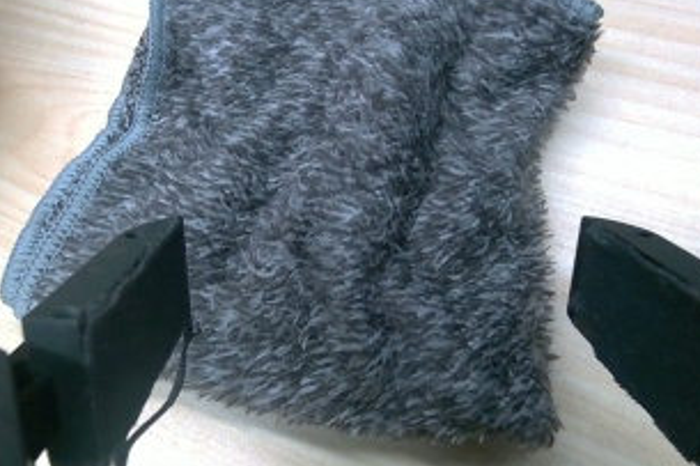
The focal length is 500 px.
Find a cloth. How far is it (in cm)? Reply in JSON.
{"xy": [333, 198], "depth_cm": 12.6}
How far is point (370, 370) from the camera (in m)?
0.115
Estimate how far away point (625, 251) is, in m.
0.078
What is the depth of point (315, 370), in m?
0.120
